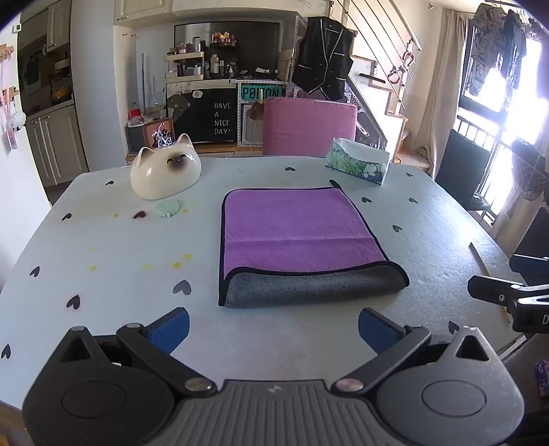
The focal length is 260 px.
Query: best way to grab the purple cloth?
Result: Pinch a flat corner and lift gently.
Query: Tell me how far into the scene the white cat-face ceramic bowl at pixel (165, 171) sits, measured from the camera.
Result: Somewhere near 50.0 cm.
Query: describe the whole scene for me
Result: A pale table with a scattered heart print fills most of the view, holding a partly folded purple cloth, a white cat-eared object and a floral tissue pack. Behind it are a pink chair back, shelves and cabinets, with a bright window and hanging clothes on the right. Black gripper hardware with blue-tipped parts shows along the bottom edge.
Query: distance camera the pink chair at pixel (308, 125)
Result: It's 176.3 cm away.
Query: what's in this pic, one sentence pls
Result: A purple cloth with its near edge folded back to show grey lies on a pale heart-print table in a home, with black gripper parts in the foreground.
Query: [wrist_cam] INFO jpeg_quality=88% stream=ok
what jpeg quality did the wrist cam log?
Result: The wrist cam logged a JPEG quality of 88%.
